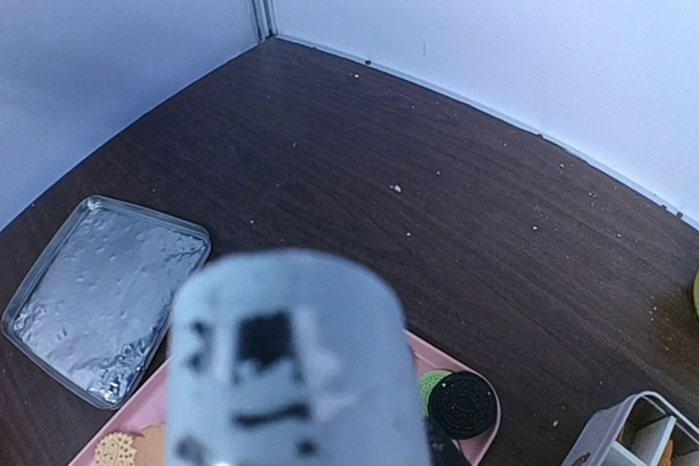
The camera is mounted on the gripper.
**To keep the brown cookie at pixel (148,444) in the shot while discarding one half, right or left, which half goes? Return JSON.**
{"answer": "right"}

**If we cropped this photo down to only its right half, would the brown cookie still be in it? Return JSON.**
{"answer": "no"}

